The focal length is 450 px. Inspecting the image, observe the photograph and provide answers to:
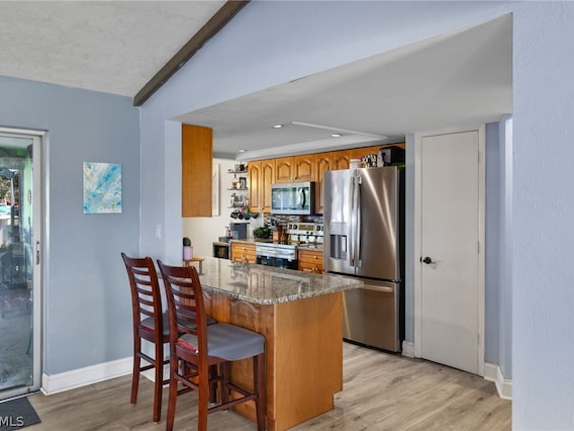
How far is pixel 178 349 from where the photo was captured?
271 cm

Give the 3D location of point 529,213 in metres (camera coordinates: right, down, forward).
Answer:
(0.83, -0.01, 1.57)

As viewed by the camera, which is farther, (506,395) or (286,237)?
(286,237)

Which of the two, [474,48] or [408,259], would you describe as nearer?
[474,48]

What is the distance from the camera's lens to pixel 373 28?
2.04 m

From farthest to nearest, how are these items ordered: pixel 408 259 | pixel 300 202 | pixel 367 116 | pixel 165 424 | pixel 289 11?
1. pixel 300 202
2. pixel 408 259
3. pixel 367 116
4. pixel 165 424
5. pixel 289 11

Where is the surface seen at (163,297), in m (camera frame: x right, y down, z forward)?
(-1.01, 0.67, 3.63)

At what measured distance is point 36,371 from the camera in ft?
11.2

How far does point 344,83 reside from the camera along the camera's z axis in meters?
2.50

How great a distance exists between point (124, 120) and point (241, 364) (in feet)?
7.17

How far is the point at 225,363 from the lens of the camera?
306 centimetres

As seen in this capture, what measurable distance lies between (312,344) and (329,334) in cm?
18

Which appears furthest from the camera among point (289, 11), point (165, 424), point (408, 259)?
point (408, 259)

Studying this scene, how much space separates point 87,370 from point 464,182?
11.4 ft

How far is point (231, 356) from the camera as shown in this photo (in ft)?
8.52

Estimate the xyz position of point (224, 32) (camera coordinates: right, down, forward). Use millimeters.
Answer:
(-393, -1152, 2817)

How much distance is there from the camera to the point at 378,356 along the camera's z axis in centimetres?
425

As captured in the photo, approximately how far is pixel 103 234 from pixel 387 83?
97.1 inches

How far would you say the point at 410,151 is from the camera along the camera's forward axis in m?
4.25

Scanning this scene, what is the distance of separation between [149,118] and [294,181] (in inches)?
99.9

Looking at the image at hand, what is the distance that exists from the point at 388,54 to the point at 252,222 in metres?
5.29

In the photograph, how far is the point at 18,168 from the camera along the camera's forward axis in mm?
3368

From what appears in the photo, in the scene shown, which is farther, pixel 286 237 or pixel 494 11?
pixel 286 237
